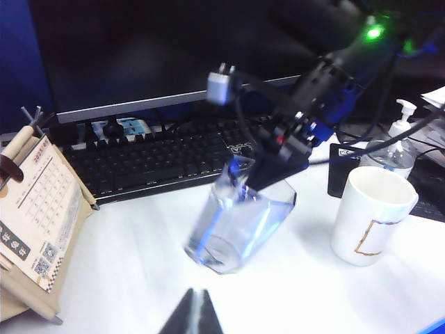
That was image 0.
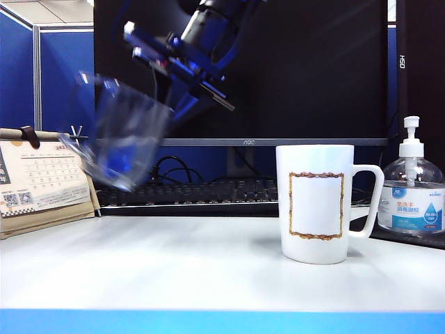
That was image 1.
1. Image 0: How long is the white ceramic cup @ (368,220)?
The maximum extent of the white ceramic cup @ (368,220) is roughly 14.1 cm.
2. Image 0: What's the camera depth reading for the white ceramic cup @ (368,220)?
Relative to the camera, the white ceramic cup @ (368,220) sits at a depth of 39.8 cm.
